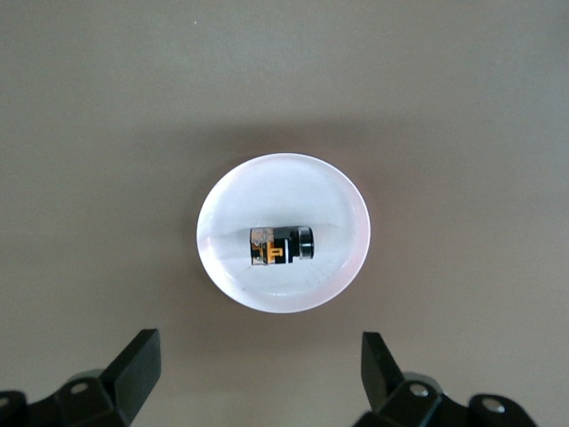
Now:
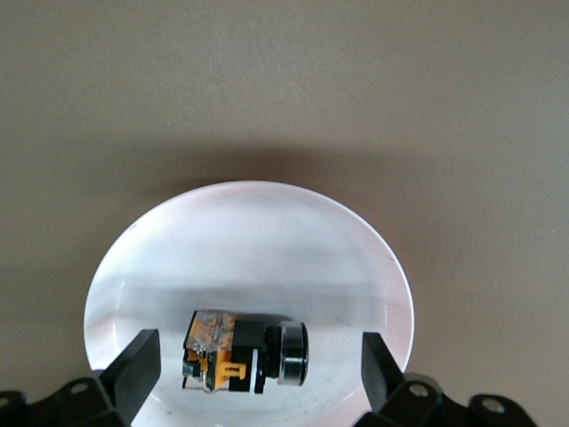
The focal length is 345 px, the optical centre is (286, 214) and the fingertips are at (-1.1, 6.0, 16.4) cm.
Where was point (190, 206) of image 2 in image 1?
[241, 172]
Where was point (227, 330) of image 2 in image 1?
[269, 234]
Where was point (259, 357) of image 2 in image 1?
[288, 243]
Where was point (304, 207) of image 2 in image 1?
[303, 164]
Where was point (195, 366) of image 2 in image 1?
[256, 252]
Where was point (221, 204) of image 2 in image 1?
[258, 168]
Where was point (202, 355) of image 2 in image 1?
[259, 246]
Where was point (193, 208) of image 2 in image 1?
[243, 173]
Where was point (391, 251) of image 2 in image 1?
[354, 185]
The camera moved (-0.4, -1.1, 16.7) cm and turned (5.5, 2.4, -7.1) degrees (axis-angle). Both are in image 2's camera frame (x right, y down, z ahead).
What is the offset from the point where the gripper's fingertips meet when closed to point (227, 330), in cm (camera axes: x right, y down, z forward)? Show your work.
Match in image 1: (269, 234)
Lens distortion: small
Corrected for the turn = (269, 234) rotated by (-5.5, -2.4, 7.1) degrees = (250, 264)
Shift in y = 264 - 330 = -66 px
Pixels from centre = 264 - 214 = 50 px
Depth = (focal length * move down - pixels from centre * move ahead) / shift = (345 * (-1.1) - 50 * 16.7) / (-66) = (-379.5 - 835) / (-66) = -1214.5 / (-66) = 18.4 cm
Right of the camera = (x - centre x) * depth / focal length = (227 - 286) * 18.4 / 345 = -3.1 cm
Down from the camera = (y - centre y) * depth / focal length = (330 - 214) * 18.4 / 345 = 6.2 cm
Offset = (right, down, depth) - fingertips = (-3.1, 6.2, 18.4) - (-1.1, 6.0, 16.4) = (-2.0, 0.2, 2.0) cm
Between the fingers? no
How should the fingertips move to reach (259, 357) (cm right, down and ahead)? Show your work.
Match in image 1: (288, 243)
Lens distortion: small
Corrected for the turn = (288, 243) rotated by (-5.5, -2.4, 7.1) degrees = (268, 276)
Shift in y = 276 - 357 = -81 px
Pixels from centre = 276 - 214 = 62 px
Depth = (focal length * move down - pixels from centre * move ahead) / shift = (345 * (-1.1) - 62 * 16.7) / (-81) = (-379.5 - 1035.4) / (-81) = -1414.9 / (-81) = 17.5 cm
Right of the camera = (x - centre x) * depth / focal length = (259 - 286) * 17.5 / 345 = -1.4 cm
Down from the camera = (y - centre y) * depth / focal length = (357 - 214) * 17.5 / 345 = 7.3 cm
Offset = (right, down, depth) - fingertips = (-1.4, 7.3, 17.5) - (-1.1, 6.0, 16.4) = (-0.3, 1.3, 1.1) cm
Between the fingers? maybe
